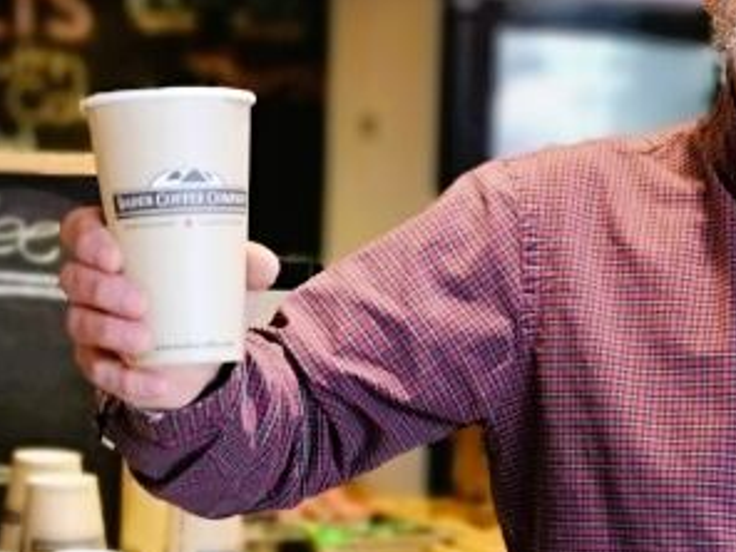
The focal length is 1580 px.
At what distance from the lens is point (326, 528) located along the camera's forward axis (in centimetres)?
304

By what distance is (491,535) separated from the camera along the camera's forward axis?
310 cm

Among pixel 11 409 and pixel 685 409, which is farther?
pixel 11 409

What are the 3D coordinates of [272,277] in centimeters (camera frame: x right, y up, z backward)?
(-9, 0, -144)

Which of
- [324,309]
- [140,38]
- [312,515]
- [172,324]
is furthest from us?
[140,38]

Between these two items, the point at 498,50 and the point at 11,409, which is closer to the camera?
the point at 11,409

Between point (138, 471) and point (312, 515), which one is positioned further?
point (312, 515)

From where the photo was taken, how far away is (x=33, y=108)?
17.9 feet

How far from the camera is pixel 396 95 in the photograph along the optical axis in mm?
5909

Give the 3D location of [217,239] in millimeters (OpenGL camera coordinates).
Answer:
(-114, 27, -1194)

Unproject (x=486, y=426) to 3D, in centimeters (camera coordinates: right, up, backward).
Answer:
(12, -16, -166)

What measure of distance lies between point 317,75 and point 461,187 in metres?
4.16

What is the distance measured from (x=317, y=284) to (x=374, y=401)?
132mm

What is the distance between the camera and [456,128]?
18.8ft

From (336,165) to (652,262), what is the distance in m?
4.29

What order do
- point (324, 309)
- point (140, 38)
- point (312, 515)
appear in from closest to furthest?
point (324, 309)
point (312, 515)
point (140, 38)

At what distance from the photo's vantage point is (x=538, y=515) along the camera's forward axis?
1.63m

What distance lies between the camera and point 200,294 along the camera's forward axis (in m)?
1.20

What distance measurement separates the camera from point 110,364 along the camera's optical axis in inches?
49.8

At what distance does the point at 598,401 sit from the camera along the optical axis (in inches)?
62.1

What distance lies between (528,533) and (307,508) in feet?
5.71

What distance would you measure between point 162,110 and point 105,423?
0.33m

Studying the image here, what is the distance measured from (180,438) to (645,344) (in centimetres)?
52
